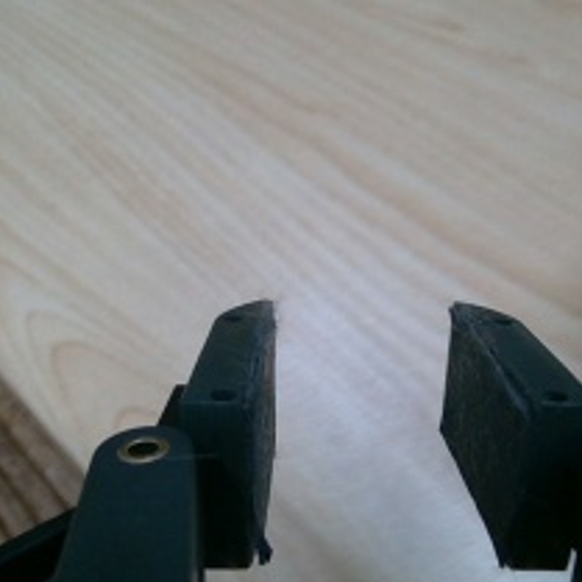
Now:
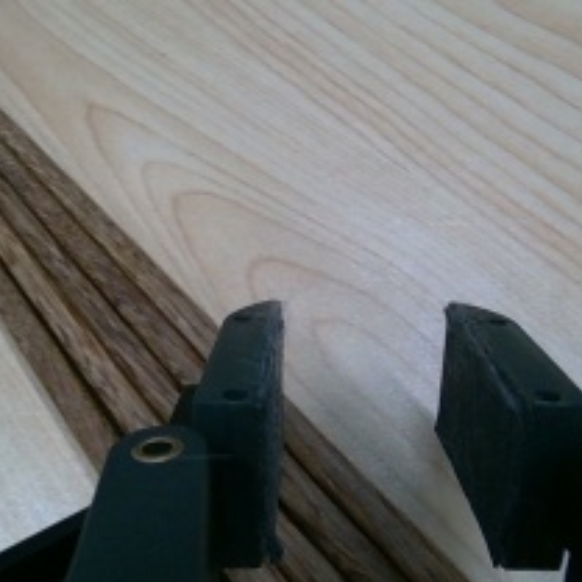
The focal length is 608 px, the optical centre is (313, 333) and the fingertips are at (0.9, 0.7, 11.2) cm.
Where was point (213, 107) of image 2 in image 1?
[94, 259]
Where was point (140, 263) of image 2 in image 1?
[17, 414]
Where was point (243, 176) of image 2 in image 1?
[116, 328]
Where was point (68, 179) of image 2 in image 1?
out of view
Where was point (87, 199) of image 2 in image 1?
out of view
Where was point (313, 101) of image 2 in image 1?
[183, 258]
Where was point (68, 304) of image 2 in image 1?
out of view
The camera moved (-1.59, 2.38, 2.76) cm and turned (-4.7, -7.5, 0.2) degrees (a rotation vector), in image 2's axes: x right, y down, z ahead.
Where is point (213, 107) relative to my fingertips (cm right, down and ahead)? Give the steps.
In image 1: (94, 259)
Lens distortion: small
With the camera's turn undone = (94, 259) rotated by (4.7, 7.5, -0.2) degrees = (178, 212)
Parallax in y = 212 - 107 = 105 px
Pixels from centre = 212 - 333 = -121 px
Depth = (focal length * move down - pixels from centre * move ahead) / parallax = (608 * 2.38 - (-121) * 2.76) / 105 = (1447.04 - (-333.96)) / 105 = 1781 / 105 = 17.0 cm
Right of the camera = (x - centre x) * depth / focal length = (213 - 313) * 17.0 / 608 = -2.8 cm
Down from the camera = (y - centre y) * depth / focal length = (107 - 333) * 17.0 / 608 = -6.3 cm
Offset = (right, down, depth) - fingertips = (-2.8, -6.3, 17.0) - (0.9, 0.7, 11.2) = (-3.7, -7.0, 5.8) cm
Between the fingers? no
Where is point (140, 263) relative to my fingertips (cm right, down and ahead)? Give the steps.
In image 1: (17, 414)
Lens distortion: small
With the camera's turn undone = (17, 414) rotated by (4.7, 7.5, -0.2) degrees = (112, 362)
Parallax in y = 362 - 263 = 99 px
Pixels from centre = 362 - 333 = 29 px
Depth = (focal length * move down - pixels from centre * move ahead) / parallax = (608 * 2.38 - 29 * 2.76) / 99 = (1447.04 - 80.04) / 99 = 1367 / 99 = 13.8 cm
Right of the camera = (x - centre x) * depth / focal length = (140 - 313) * 13.8 / 608 = -3.9 cm
Down from the camera = (y - centre y) * depth / focal length = (263 - 333) * 13.8 / 608 = -1.6 cm
Offset = (right, down, depth) - fingertips = (-3.9, -1.6, 13.8) - (0.9, 0.7, 11.2) = (-4.8, -2.3, 2.6) cm
Between the fingers? no
